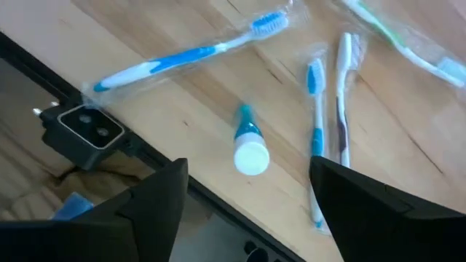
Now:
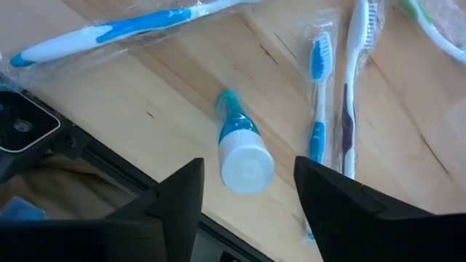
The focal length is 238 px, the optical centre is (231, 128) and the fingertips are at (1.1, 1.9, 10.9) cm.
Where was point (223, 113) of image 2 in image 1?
[238, 120]
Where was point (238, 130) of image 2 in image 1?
[247, 133]
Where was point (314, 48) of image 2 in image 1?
[308, 71]
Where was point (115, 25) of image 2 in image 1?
[162, 60]
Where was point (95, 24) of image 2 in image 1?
[149, 60]
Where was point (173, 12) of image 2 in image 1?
[203, 49]
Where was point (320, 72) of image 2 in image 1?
[314, 89]
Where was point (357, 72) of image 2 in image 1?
[346, 87]
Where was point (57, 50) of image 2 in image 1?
[124, 79]
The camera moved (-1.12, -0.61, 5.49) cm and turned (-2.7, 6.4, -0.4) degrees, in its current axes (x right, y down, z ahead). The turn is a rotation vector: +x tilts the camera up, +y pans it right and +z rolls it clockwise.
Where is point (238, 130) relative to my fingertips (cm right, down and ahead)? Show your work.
In image 1: (247, 133)
Lens distortion: small
Corrected for the turn = (247, 133) rotated by (2.7, -6.4, 0.4) degrees = (220, 122)
Shift in x = 220 - 238 = -18 px
Pixels from centre = 220 - 231 = -11 px
Depth = (focal length * move right - pixels from centre * move ahead) / shift = (238 * (-1.12) - (-11) * 5.49) / (-18) = (-266.56 - (-60.39)) / (-18) = -206.17 / (-18) = 11.5 cm
Right of the camera = (x - centre x) * depth / focal length = (238 - 231) * 11.5 / 238 = 0.3 cm
Down from the camera = (y - centre y) * depth / focal length = (130 - 128) * 11.5 / 238 = 0.1 cm
From the fingertips = (right, down, depth) - fingertips = (0.3, 0.1, 11.5) - (1.1, 1.9, 10.9) = (-0.8, -1.8, 0.6) cm
Between the fingers? maybe
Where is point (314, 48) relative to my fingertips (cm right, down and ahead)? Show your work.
In image 1: (308, 71)
Lens distortion: small
Corrected for the turn = (308, 71) rotated by (2.7, -6.4, 0.4) degrees = (281, 61)
Shift in x = 281 - 314 = -33 px
Pixels from centre = 281 - 231 = 50 px
Depth = (focal length * move right - pixels from centre * move ahead) / shift = (238 * (-1.12) - 50 * 5.49) / (-33) = (-266.56 - 274.5) / (-33) = -541.06 / (-33) = 16.4 cm
Right of the camera = (x - centre x) * depth / focal length = (314 - 231) * 16.4 / 238 = 5.7 cm
Down from the camera = (y - centre y) * depth / focal length = (48 - 128) * 16.4 / 238 = -5.5 cm
From the fingertips = (right, down, depth) - fingertips = (5.7, -5.5, 16.4) - (1.1, 1.9, 10.9) = (4.6, -7.4, 5.5) cm
Between the fingers? no
